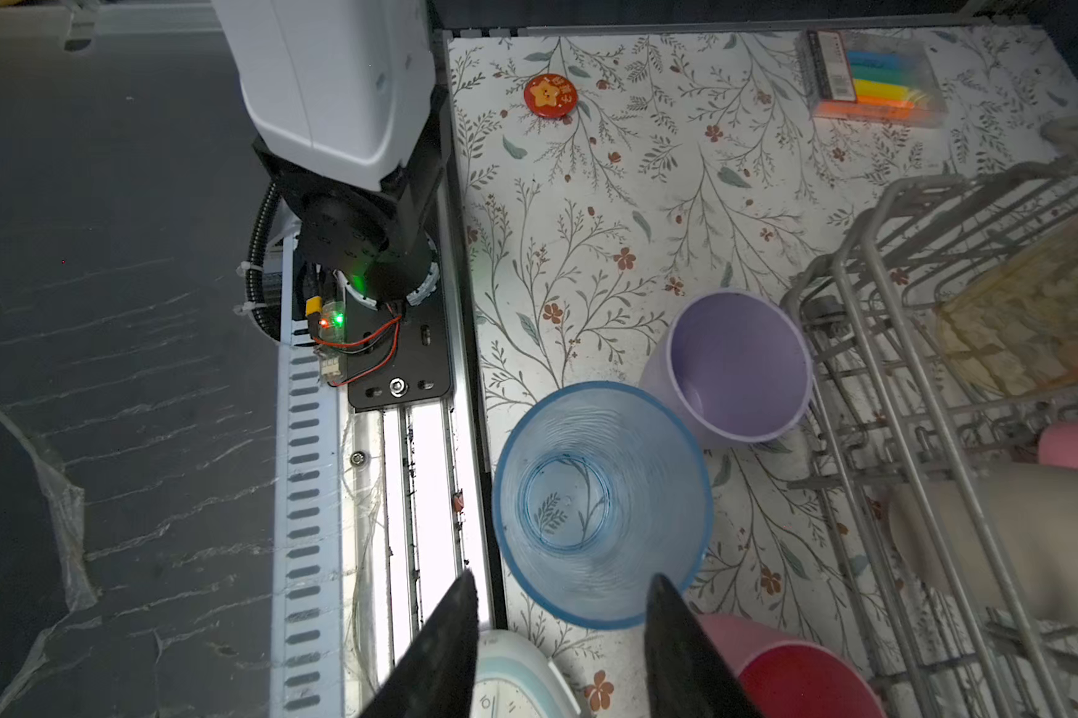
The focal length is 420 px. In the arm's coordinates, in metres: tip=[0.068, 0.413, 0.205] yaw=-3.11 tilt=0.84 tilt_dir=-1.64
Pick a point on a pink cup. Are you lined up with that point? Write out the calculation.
Pink cup: at (799, 685)
Where the gripper would land if it went straight down: (541, 571)
Error right in the image ≈ 0.129 m
Error up in the image ≈ -0.054 m
Image right, in the arm's axes = (cos(yaw), sin(yaw)) = (cos(-3.11), sin(-3.11)) = (-1.000, -0.032)
Image up, in the arm's axes = (-sin(yaw), cos(yaw)) = (0.032, -1.000)
Move = error right · image right + error up · image up = 0.129 · (-1.000, -0.032) + (-0.054) · (0.032, -1.000) = (-0.131, 0.050) m
Goal = tip + move = (0.068, 0.413) + (-0.131, 0.050) = (-0.063, 0.463) m
Distance to move = √((-0.131)² + 0.050²) = 0.140 m
Lined up (within 0.02 m)? 0.140 ≥ 0.02, so no
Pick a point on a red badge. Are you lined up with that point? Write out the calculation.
Red badge: at (549, 96)
Where the gripper would land if it went straight down: (541, 571)
Error right in the image ≈ 0.011 m
Error up in the image ≈ 0.364 m
Image right, in the arm's axes = (cos(yaw), sin(yaw)) = (cos(-3.11), sin(-3.11)) = (-1.000, -0.032)
Image up, in the arm's axes = (-sin(yaw), cos(yaw)) = (0.032, -1.000)
Move = error right · image right + error up · image up = 0.011 · (-1.000, -0.032) + 0.364 · (0.032, -1.000) = (0.001, -0.364) m
Goal = tip + move = (0.068, 0.413) + (0.001, -0.364) = (0.069, 0.049) m
Distance to move = √(0.001² + (-0.364)²) = 0.364 m
Lined up (within 0.02 m)? 0.364 ≥ 0.02, so no
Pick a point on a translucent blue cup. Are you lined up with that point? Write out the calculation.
Translucent blue cup: at (602, 500)
Where the gripper would land if it went straight down: (541, 571)
Error right in the image ≈ 0.049 m
Error up in the image ≈ 0.030 m
Image right, in the arm's axes = (cos(yaw), sin(yaw)) = (cos(-3.11), sin(-3.11)) = (-1.000, -0.032)
Image up, in the arm's axes = (-sin(yaw), cos(yaw)) = (0.032, -1.000)
Move = error right · image right + error up · image up = 0.049 · (-1.000, -0.032) + 0.030 · (0.032, -1.000) = (-0.048, -0.032) m
Goal = tip + move = (0.068, 0.413) + (-0.048, -0.032) = (0.020, 0.381) m
Distance to move = √((-0.048)² + (-0.032)²) = 0.058 m
Lined up (within 0.02 m)? 0.058 ≥ 0.02, so no
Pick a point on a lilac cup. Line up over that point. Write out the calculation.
Lilac cup: at (736, 365)
Where the gripper would land if it went straight down: (541, 571)
Error right in the image ≈ 0.125 m
Error up in the image ≈ 0.101 m
Image right, in the arm's axes = (cos(yaw), sin(yaw)) = (cos(-3.11), sin(-3.11)) = (-1.000, -0.032)
Image up, in the arm's axes = (-sin(yaw), cos(yaw)) = (0.032, -1.000)
Move = error right · image right + error up · image up = 0.125 · (-1.000, -0.032) + 0.101 · (0.032, -1.000) = (-0.122, -0.105) m
Goal = tip + move = (0.068, 0.413) + (-0.122, -0.105) = (-0.054, 0.308) m
Distance to move = √((-0.122)² + (-0.105)²) = 0.161 m
Lined up already (within 0.02 m)? 0.161 ≥ 0.02, so no
